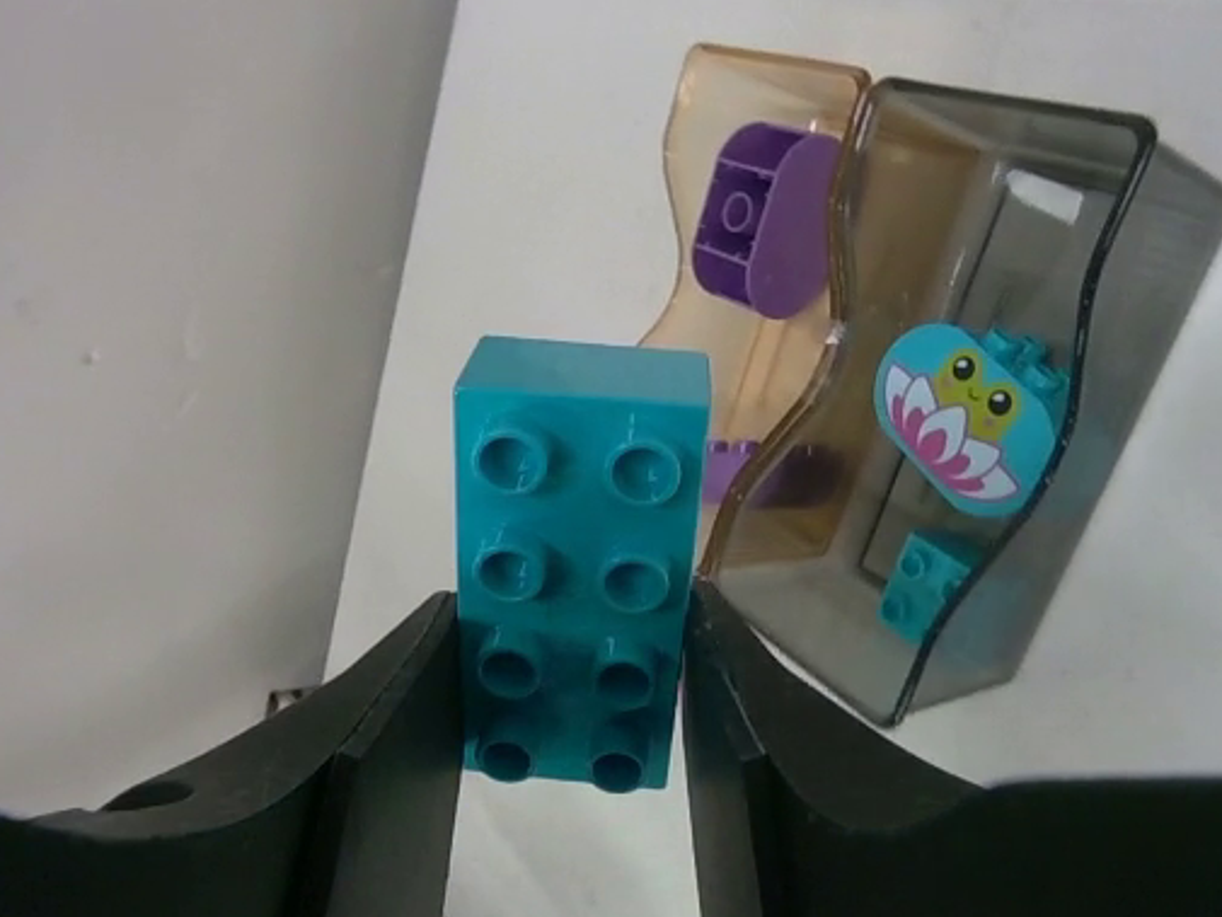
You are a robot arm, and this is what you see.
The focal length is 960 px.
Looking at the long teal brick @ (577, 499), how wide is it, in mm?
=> 30 mm or so.
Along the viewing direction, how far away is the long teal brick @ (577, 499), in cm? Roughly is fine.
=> The long teal brick @ (577, 499) sits about 12 cm away.
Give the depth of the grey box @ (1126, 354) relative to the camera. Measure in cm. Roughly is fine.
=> It's about 25 cm away.
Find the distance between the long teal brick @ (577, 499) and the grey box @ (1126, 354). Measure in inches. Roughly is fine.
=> Roughly 8 in in a straight line.
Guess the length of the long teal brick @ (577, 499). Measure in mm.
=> Around 63 mm long.
